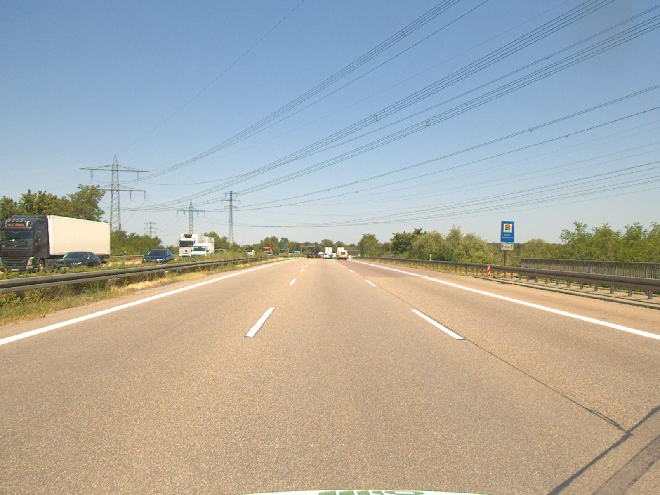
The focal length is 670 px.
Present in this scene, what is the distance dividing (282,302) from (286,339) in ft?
26.1

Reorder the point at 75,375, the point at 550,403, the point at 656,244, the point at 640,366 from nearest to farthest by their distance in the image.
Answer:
the point at 550,403 < the point at 75,375 < the point at 640,366 < the point at 656,244

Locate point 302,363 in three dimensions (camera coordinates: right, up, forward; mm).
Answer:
(-369, -1485, 8980)

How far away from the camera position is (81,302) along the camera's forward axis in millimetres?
18347

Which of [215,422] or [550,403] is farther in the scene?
[550,403]

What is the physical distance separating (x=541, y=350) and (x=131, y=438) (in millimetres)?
6989

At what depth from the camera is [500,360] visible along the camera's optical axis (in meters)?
9.38

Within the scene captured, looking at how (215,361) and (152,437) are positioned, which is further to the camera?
(215,361)

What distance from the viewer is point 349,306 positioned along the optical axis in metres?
18.2

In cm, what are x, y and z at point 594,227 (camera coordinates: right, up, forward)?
(1520, 107, 3811)

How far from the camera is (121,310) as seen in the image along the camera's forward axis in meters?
16.6

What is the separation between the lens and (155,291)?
23414 millimetres

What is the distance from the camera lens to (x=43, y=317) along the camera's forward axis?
14.5 metres

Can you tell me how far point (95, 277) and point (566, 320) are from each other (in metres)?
14.7

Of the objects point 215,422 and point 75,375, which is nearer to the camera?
point 215,422

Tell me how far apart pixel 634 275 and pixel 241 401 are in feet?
57.2

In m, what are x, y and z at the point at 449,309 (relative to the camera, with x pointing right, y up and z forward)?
(3.16, -1.57, 17.64)

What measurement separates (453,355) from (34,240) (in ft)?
142

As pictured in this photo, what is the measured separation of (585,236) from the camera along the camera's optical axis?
39575 mm

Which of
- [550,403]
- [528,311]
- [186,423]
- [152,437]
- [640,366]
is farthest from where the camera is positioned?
[528,311]

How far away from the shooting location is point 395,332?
12489 mm

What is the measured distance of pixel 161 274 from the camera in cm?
3121

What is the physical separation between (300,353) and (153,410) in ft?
12.3
